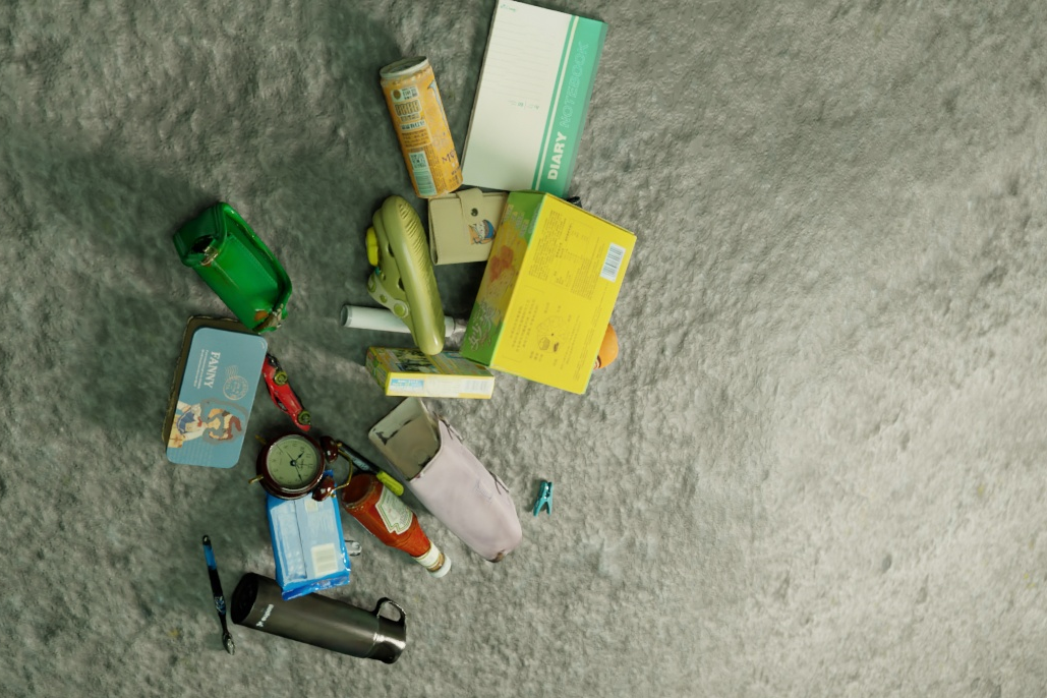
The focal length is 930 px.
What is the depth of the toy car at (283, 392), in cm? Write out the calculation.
Edges: (264, 358), (307, 431)
True size across the view ≈ 10.0 cm
Size in pixels = √((307 - 264)² + (431 - 358)²) = 85 px
Distance = focal length · true size / size in pixels = 930 · 10.0 / 85 = 109.4 cm
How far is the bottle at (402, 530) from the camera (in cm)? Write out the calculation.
Edges: (348, 480), (445, 574)
True size across the view ≈ 18.0 cm
Size in pixels = √((445 - 348)² + (574 - 480)²) = 135 px
Distance = focal length · true size / size in pixels = 930 · 18.0 / 135 = 124.0 cm
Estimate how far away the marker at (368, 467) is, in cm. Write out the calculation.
Edges: (336, 444), (404, 492)
True size across the view ≈ 10.7 cm
Size in pixels = √((404 - 336)² + (492 - 444)²) = 83 px
Distance = focal length · true size / size in pixels = 930 · 10.7 / 83 = 119.9 cm
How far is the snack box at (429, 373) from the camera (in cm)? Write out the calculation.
Edges: (367, 369), (494, 375)
True size across the view ≈ 15.6 cm
Size in pixels = √((494 - 367)² + (375 - 369)²) = 127 px
Distance = focal length · true size / size in pixels = 930 · 15.6 / 127 = 114.2 cm
